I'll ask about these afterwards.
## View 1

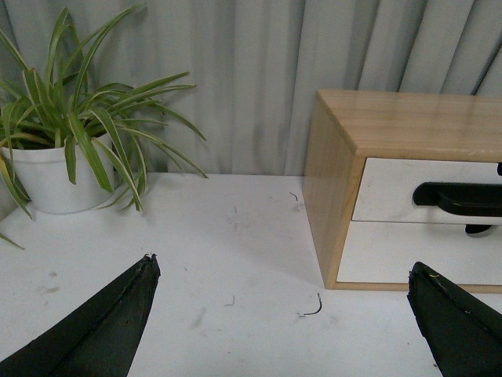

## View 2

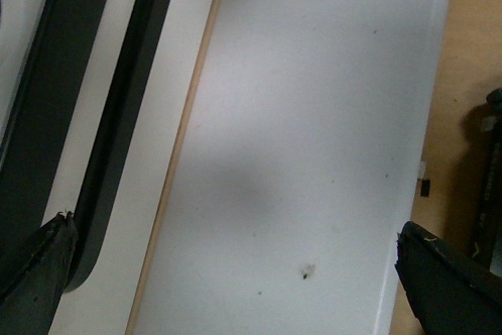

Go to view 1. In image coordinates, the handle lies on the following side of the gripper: right.
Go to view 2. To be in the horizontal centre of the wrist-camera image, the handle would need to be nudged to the right.
